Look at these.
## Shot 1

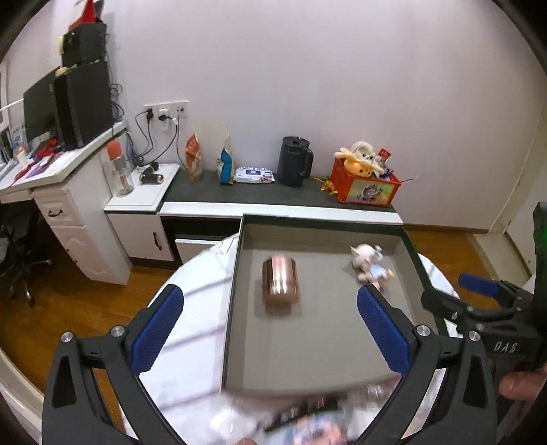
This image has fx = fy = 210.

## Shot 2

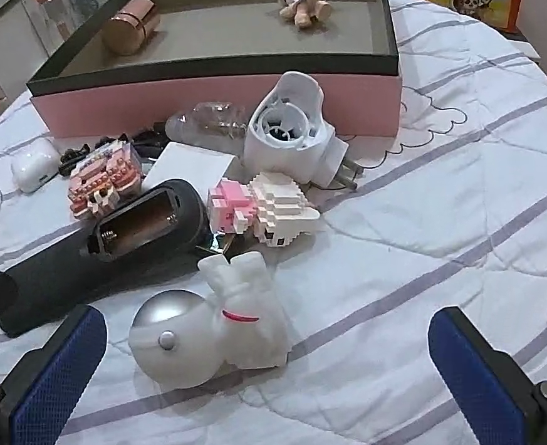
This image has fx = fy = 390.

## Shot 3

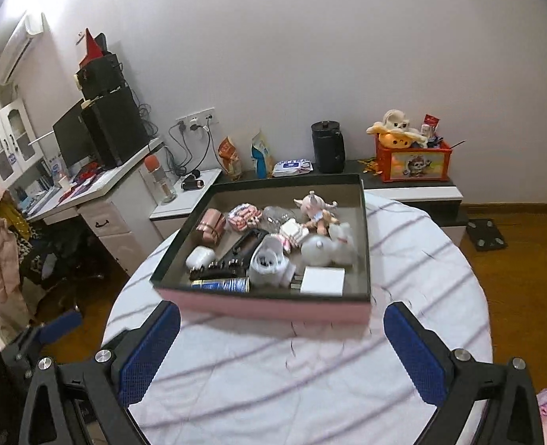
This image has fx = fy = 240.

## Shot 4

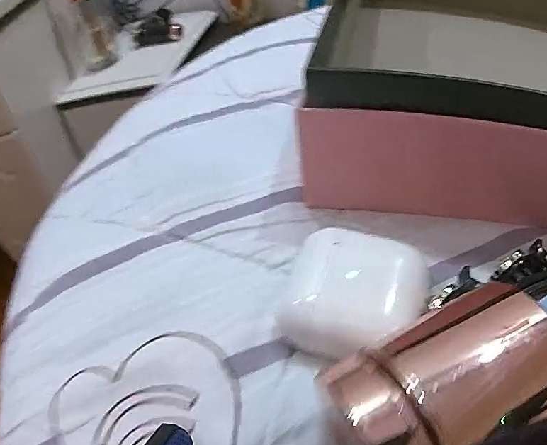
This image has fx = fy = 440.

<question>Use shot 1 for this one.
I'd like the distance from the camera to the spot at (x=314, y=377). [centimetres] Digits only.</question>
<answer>19.2</answer>
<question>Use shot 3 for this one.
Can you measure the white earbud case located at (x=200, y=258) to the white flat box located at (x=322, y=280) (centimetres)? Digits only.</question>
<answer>18.8</answer>
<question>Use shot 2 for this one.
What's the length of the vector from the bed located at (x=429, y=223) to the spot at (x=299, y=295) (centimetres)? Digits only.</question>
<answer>8.1</answer>
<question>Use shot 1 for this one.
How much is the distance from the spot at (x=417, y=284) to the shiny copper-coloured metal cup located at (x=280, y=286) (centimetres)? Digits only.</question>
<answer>22.3</answer>
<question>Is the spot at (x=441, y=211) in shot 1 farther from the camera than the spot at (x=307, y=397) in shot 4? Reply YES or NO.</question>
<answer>YES.</answer>
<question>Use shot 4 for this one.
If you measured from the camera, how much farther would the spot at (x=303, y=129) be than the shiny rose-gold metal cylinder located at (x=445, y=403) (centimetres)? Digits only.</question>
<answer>6.7</answer>
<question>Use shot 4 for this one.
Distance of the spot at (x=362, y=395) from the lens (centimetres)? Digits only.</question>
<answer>7.7</answer>
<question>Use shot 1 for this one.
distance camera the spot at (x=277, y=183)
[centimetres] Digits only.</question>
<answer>104.6</answer>
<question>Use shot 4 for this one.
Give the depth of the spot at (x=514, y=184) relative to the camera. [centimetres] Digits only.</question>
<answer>13.0</answer>
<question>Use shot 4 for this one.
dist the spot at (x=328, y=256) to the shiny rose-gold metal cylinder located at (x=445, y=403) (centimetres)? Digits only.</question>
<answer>6.3</answer>
